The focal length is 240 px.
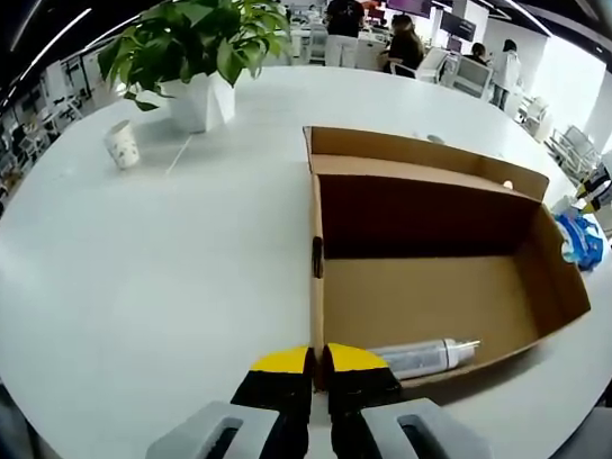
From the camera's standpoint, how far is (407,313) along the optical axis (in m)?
0.200

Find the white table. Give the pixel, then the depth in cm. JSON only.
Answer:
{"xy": [143, 276], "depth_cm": 22.5}

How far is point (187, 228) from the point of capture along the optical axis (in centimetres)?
26.7

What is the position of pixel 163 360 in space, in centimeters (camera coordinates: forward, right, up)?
(16.9, -13.7, -12.0)

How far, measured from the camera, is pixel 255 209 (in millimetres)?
285

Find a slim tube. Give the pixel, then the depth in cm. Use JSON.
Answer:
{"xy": [424, 357], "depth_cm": 15.0}

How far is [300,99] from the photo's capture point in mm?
519

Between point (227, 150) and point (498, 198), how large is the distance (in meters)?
0.394

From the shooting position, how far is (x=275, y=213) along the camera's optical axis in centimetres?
28.2

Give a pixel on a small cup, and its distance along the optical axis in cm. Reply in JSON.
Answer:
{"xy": [125, 142], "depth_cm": 32.2}

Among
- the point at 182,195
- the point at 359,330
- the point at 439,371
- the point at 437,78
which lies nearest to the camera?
the point at 439,371

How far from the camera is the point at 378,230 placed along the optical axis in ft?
0.737

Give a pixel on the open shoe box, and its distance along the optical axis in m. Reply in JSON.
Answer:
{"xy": [424, 298], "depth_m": 0.209}

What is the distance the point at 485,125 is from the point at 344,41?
87.21 inches

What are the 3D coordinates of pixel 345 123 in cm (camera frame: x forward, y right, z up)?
(43.6, 7.7, 21.2)

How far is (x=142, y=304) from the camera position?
8.00 inches

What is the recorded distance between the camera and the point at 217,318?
0.656 feet

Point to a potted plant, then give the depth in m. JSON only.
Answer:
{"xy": [194, 53], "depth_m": 0.268}

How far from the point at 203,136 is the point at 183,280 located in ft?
1.012

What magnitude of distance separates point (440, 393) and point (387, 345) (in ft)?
0.237

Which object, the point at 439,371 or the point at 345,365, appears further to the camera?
the point at 439,371

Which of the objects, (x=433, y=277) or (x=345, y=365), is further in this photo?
(x=433, y=277)
